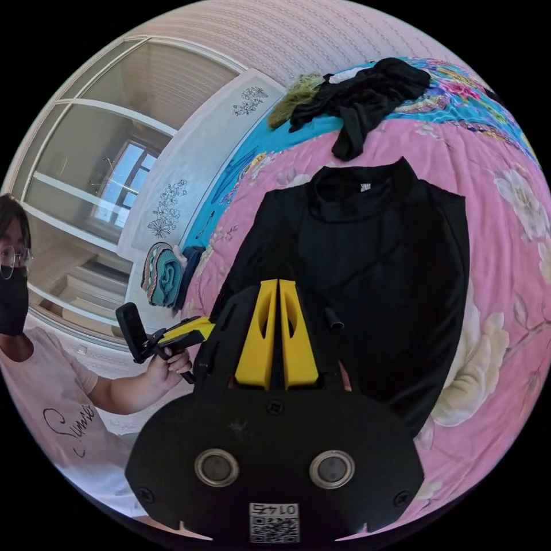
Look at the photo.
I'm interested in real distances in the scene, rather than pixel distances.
The distance from the point at <154, 323> to the point at <360, 275> is 1618 millimeters.
The camera is separated from the point at <280, 169> by 385 millimeters.
Measured in 3D, the distance from the point at <280, 169> to the point at <302, 377> is 479 millimeters.
From the point at <232, 361> to the point at <394, 169> it is 259 millimeters.
Between the point at <278, 155> and the point at <302, 377>, the one that comes first in depth is the point at <302, 377>.
Measured from the camera, the point at <154, 323> is 1181 millimeters away.
Of the point at <360, 275> and the point at <232, 361>, the one in front from the camera's view is the point at <232, 361>.
